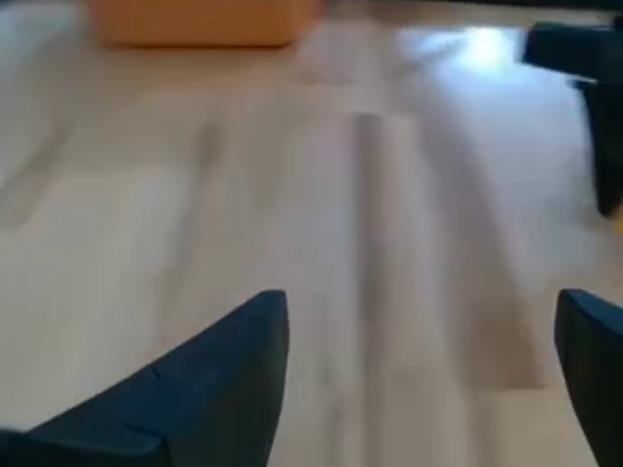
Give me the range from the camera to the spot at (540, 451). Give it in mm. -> 240 mm
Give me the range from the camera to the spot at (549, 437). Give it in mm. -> 244 mm
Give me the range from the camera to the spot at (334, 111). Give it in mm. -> 428 mm
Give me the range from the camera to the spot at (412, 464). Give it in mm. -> 237 mm
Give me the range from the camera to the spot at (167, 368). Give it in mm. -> 77 mm
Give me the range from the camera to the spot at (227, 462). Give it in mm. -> 78 mm
